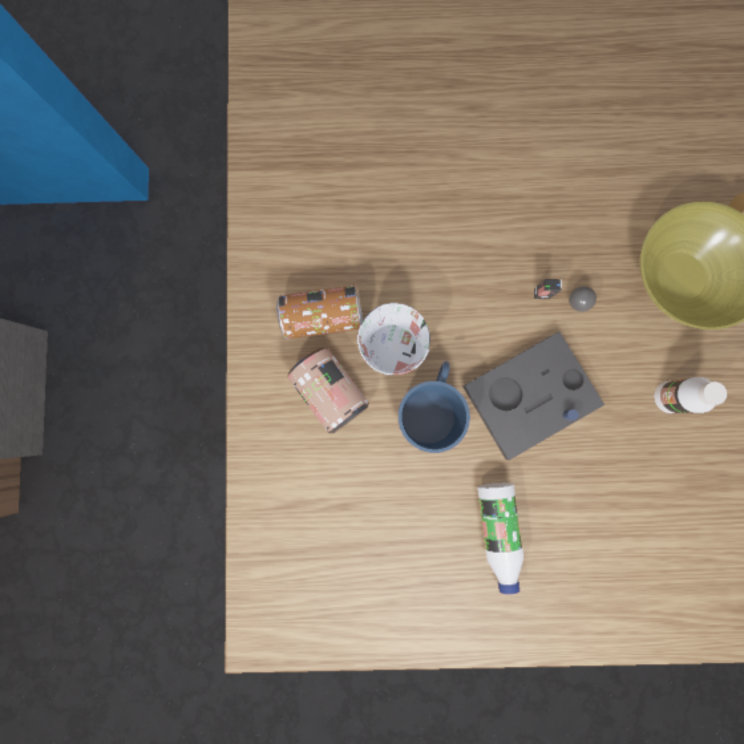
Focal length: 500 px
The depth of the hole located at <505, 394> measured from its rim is 0.013 m.
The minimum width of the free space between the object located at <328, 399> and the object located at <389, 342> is 0.036 m.
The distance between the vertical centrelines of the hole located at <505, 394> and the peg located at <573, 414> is 0.096 m.
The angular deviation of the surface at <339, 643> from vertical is 90 deg.
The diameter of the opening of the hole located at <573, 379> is 0.033 m.
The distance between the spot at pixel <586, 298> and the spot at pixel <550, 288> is 0.060 m.
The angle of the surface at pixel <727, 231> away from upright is 41 deg.
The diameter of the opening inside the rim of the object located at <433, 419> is 0.089 m.
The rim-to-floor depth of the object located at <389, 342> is 0.086 m.
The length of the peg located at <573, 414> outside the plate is 0.020 m.
